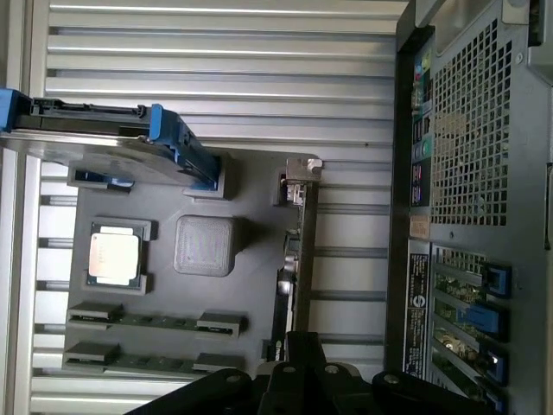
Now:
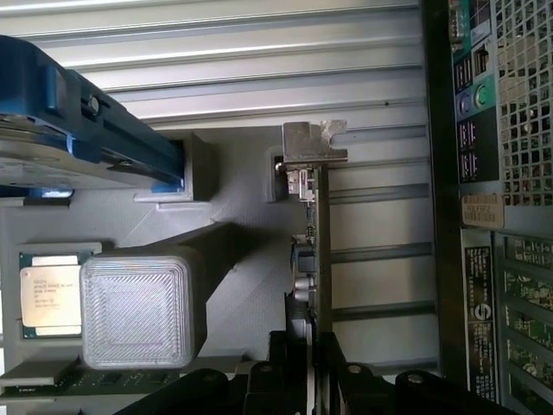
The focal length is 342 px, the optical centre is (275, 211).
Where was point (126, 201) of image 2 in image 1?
[171, 194]
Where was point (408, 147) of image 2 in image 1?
[378, 177]
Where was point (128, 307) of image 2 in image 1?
[199, 242]
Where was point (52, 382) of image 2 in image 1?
[106, 316]
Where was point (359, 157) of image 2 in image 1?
[343, 181]
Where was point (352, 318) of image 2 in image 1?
[325, 298]
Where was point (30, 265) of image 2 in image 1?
[99, 232]
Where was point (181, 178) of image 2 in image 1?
[215, 181]
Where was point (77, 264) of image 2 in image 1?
[132, 234]
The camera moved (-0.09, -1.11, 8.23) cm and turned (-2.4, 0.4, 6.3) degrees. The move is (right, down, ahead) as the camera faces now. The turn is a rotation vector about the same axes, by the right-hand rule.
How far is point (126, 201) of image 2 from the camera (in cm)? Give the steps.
Match in image 1: (171, 194)
Lens distortion: small
Without the rotation = (171, 194) rotated by (2.4, -0.4, -6.3) degrees = (166, 191)
Parallax in x = 166 − 126 = 40 px
Pixels from centre = 166 − 275 = -109 px
Depth = (focal length × move right − pixels from centre × move ahead) / parallax = (342 × (-0.09) − (-109) × 8.23) / 40 = (-30.78 − (-897.07)) / 40 = 866.29 / 40 = 21.7 cm
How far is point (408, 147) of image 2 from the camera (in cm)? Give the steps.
Match in image 1: (378, 177)
Lens distortion: small
Without the rotation = (378, 177) rotated by (2.4, -0.4, -6.3) degrees = (371, 152)
Parallax in x = 371 − 408 = -37 px
Pixels from centre = 371 − 275 = 96 px
Depth = (focal length × move right − pixels from centre × move ahead) / parallax = (342 × (-0.09) − 96 × 8.23) / (-37) = (-30.78 − 790.08) / (-37) = -820.86 / (-37) = 22.2 cm
